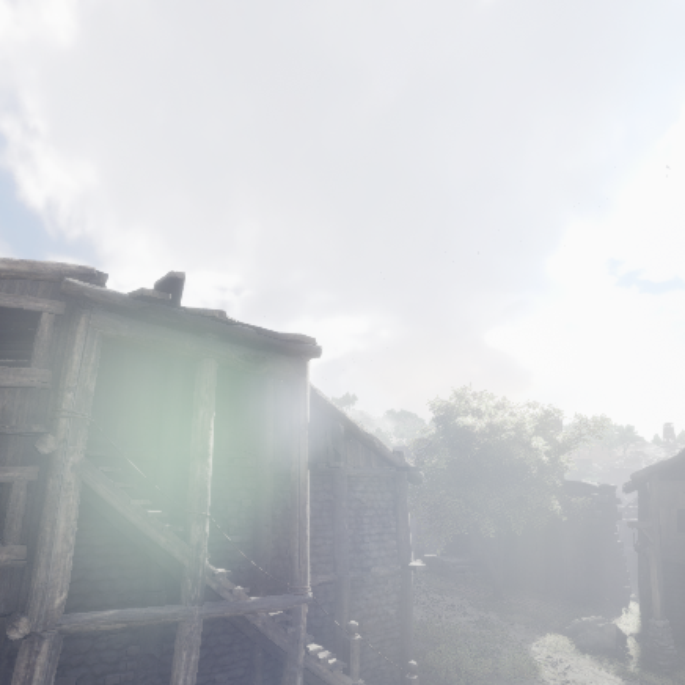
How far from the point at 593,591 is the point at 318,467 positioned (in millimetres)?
25388

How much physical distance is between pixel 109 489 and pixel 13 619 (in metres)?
2.24

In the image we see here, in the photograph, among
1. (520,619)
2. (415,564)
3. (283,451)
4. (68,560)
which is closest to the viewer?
(68,560)

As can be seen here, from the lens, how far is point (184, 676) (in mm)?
8483

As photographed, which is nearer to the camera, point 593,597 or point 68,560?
point 68,560

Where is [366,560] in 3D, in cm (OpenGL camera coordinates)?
(72, -637, -1398)

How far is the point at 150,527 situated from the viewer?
8.91 metres

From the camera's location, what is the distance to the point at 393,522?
14.9m

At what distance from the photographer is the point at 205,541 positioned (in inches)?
367

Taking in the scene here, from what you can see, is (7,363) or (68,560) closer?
(68,560)

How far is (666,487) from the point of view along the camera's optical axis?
64.1 feet

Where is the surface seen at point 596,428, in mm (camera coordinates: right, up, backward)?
(12905, -4461, -24538)

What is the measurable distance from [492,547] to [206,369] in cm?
2749

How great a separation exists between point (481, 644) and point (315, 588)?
28.5 feet

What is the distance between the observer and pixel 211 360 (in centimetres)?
1033

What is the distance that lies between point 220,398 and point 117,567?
4.34m

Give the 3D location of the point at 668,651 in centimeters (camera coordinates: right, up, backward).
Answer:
(1159, -1102, -1626)

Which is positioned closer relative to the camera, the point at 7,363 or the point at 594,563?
the point at 7,363

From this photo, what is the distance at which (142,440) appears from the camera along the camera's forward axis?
37.1ft

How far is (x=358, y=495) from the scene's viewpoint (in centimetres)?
1441

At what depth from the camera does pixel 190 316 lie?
1010cm

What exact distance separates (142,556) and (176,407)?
131 inches

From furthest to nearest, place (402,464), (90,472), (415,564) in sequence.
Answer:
(402,464), (415,564), (90,472)
